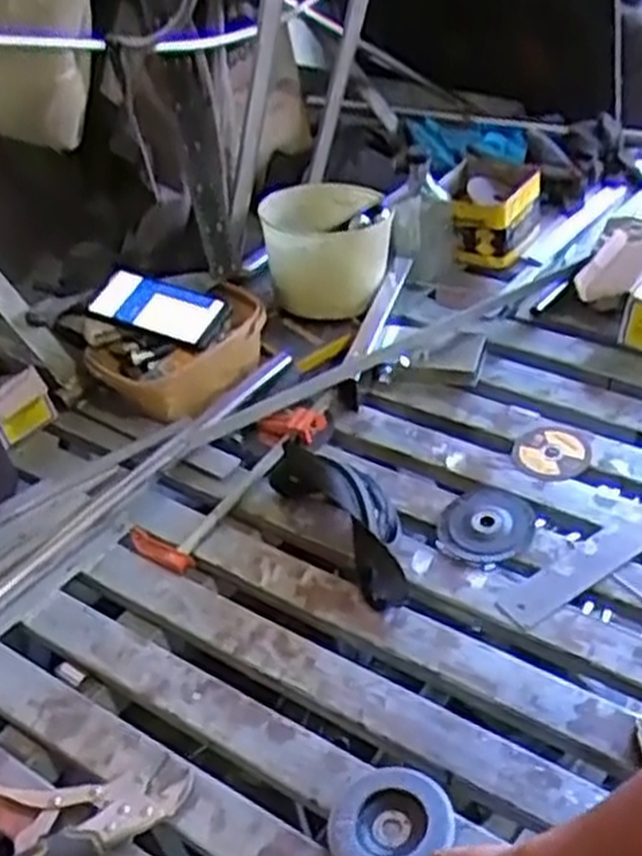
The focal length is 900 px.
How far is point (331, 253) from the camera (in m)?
1.081
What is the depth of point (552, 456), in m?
0.972
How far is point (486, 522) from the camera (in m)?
0.902
